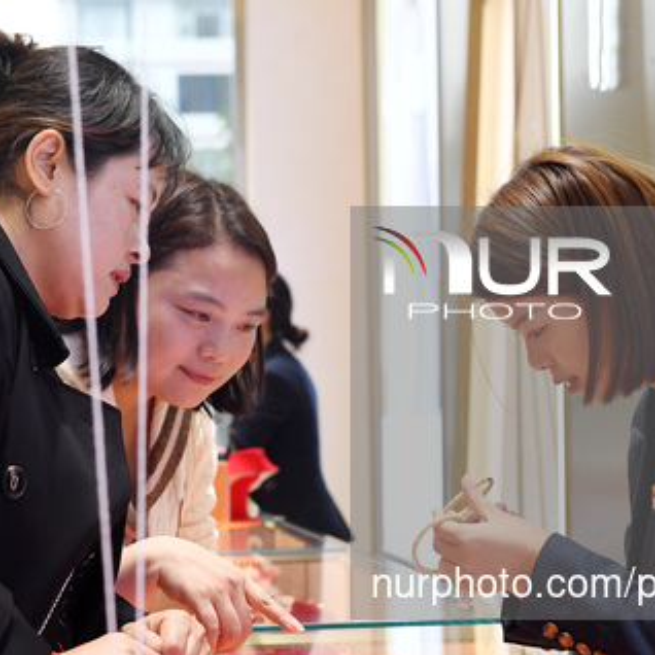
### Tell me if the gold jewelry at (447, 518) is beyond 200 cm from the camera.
no

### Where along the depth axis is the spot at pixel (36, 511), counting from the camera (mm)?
Maybe 991 mm.

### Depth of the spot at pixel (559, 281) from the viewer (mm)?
Looks like 1113 mm.

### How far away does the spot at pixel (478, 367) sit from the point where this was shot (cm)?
I'd say 121 cm.

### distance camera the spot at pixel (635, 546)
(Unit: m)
Roughly 1.14 m.

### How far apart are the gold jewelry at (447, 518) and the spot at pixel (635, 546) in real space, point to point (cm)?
Somewhere around 12 cm.

